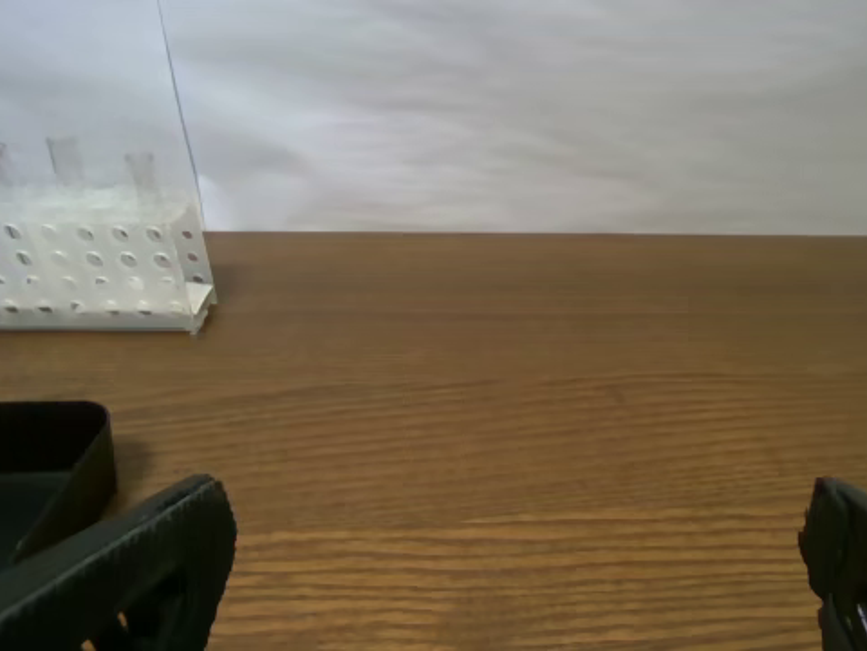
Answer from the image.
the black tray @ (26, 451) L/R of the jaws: left
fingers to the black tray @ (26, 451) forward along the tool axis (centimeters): 14
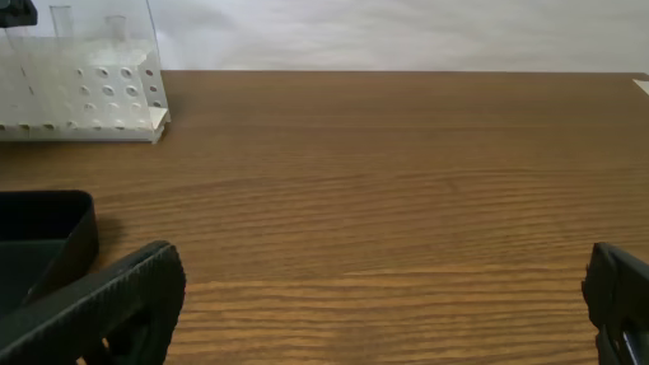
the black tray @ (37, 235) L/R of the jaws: left
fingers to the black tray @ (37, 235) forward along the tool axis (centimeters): 13
